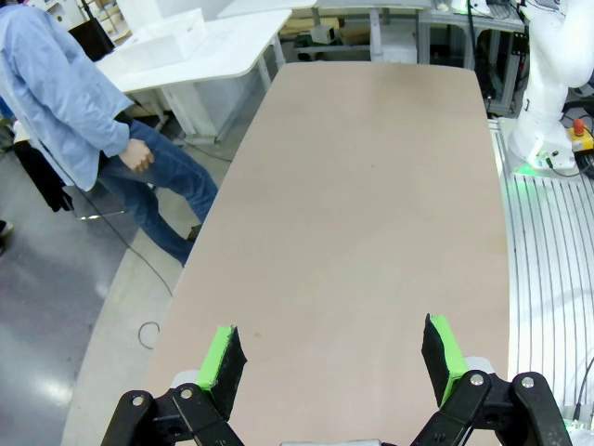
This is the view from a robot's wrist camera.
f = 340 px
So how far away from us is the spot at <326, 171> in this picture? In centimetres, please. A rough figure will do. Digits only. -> 71
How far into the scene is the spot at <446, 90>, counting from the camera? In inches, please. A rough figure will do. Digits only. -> 31
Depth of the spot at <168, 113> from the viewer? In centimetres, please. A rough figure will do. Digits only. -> 274
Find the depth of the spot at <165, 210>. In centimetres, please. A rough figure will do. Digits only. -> 207
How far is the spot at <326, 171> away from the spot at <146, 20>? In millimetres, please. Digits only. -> 1612
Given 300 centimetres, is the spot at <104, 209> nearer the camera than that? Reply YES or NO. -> YES
